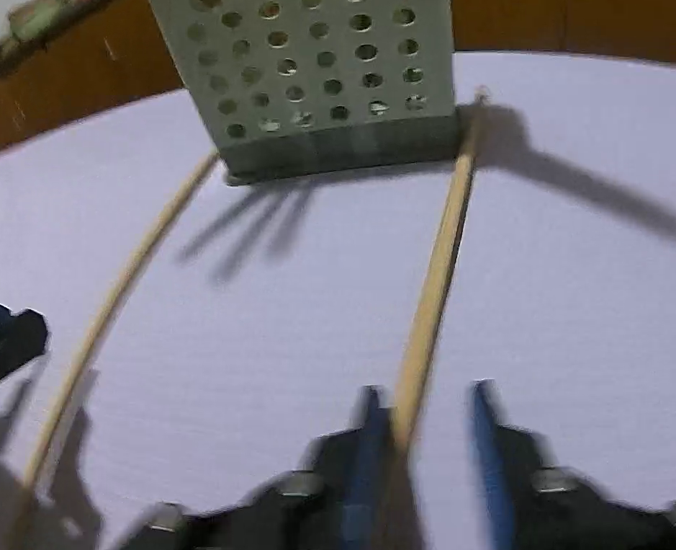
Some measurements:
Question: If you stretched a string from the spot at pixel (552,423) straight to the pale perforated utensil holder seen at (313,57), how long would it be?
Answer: Around 0.175 metres

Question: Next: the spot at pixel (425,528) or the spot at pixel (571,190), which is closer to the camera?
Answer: The spot at pixel (425,528)

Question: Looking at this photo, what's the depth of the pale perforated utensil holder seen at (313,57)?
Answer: Around 0.183 metres

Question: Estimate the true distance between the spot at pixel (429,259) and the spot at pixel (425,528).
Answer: Around 0.102 metres

